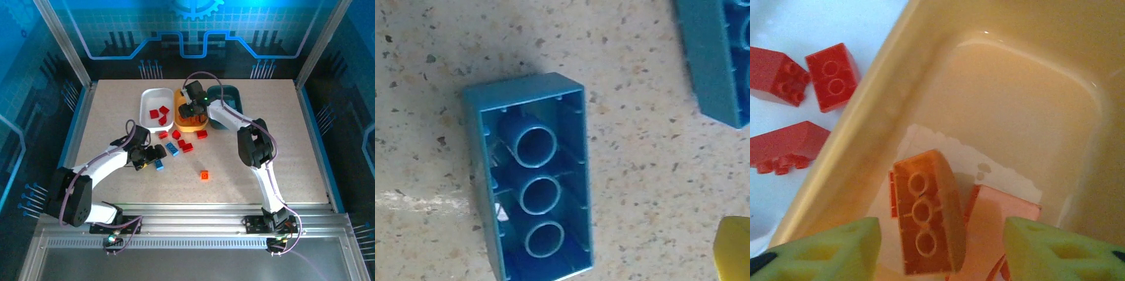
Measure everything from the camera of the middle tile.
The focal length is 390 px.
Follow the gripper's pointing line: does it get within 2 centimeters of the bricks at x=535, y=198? Yep.
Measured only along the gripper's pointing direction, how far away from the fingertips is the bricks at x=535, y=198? Around 2.3 centimeters.
